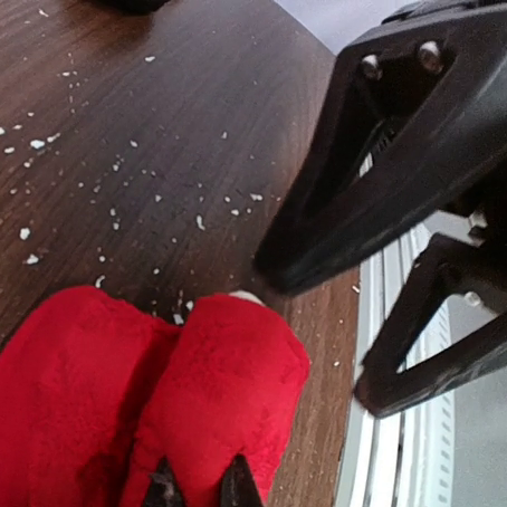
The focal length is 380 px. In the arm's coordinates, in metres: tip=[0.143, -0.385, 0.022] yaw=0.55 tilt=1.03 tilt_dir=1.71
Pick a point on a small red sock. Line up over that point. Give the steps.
Small red sock: at (223, 401)
Spot straight below the gripper: (165, 468)
Error right in the image ≈ -0.004 m
Error up in the image ≈ 0.018 m
Image right, in the arm's axes = (cos(yaw), sin(yaw)) = (cos(0.55), sin(0.55)) = (0.853, 0.523)
Image up, in the arm's axes = (-sin(yaw), cos(yaw)) = (-0.523, 0.853)
Move = error right × image right + error up × image up = -0.004 × (0.853, 0.523) + 0.018 × (-0.523, 0.853) = (-0.013, 0.013) m
Goal = tip + move = (0.143, -0.385) + (-0.013, 0.013) = (0.130, -0.372) m
Length of the move = √((-0.013)² + 0.013²) = 0.018 m
Lined up to begin with (within 0.02 m)? 0.018 < 0.02, so yes
